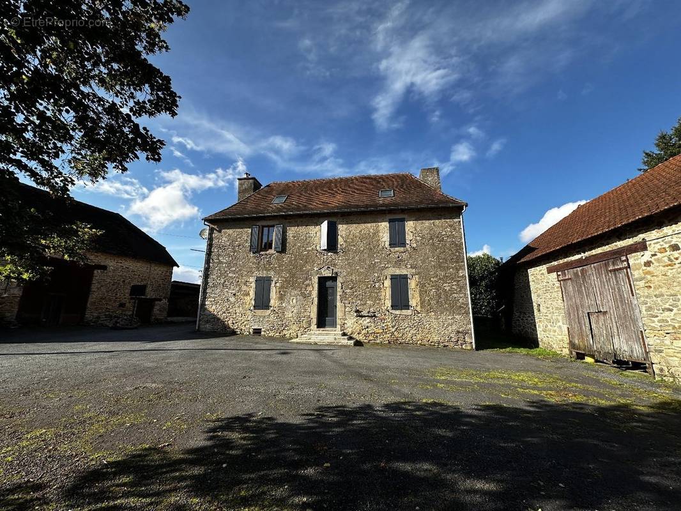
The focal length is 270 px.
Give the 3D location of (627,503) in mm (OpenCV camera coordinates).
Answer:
(2317, 2003, 2217)

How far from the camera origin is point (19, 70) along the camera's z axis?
10.4ft

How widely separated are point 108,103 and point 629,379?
1114cm

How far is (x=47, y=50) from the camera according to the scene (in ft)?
11.3

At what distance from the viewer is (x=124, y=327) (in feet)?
46.2

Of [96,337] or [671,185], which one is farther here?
[96,337]

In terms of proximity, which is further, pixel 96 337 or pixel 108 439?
pixel 96 337

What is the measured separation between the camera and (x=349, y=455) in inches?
108

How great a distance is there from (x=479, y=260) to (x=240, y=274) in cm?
1677

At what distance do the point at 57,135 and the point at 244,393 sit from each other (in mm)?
4509

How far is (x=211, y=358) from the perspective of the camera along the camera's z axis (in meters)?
7.03

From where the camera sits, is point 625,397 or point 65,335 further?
point 65,335

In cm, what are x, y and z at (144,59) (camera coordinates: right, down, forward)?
(-282, -281, 394)

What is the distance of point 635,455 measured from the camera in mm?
2945

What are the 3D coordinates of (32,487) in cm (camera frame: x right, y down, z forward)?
(-241, 182, 215)

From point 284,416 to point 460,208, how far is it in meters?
10.3

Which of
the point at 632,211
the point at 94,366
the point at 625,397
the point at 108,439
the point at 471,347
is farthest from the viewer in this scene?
the point at 471,347

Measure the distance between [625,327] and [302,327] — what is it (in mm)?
10053

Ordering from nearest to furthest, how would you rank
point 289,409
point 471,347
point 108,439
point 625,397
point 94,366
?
point 108,439
point 289,409
point 625,397
point 94,366
point 471,347

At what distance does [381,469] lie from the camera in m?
2.53

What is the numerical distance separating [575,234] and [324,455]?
10554 mm

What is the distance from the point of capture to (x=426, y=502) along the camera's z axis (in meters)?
2.12

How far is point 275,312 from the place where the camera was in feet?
38.9
